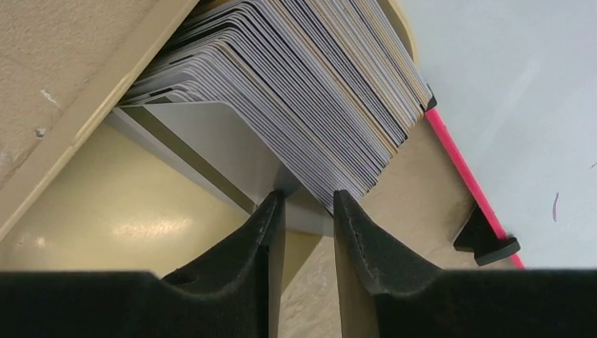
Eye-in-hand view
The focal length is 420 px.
Between point x=383, y=58 and point x=233, y=200, the more distant from the lens is point x=233, y=200.
The camera is separated from point x=159, y=89 by 12 cm.
Point x=230, y=172 appears at a camera distance of 15 cm.
The distance from the camera to point x=561, y=163 is 23 cm.
The direct distance between point x=383, y=58 and point x=233, y=200 works out to 8 cm.
Seen from the camera, point x=391, y=71 lies at a depth of 15 cm.
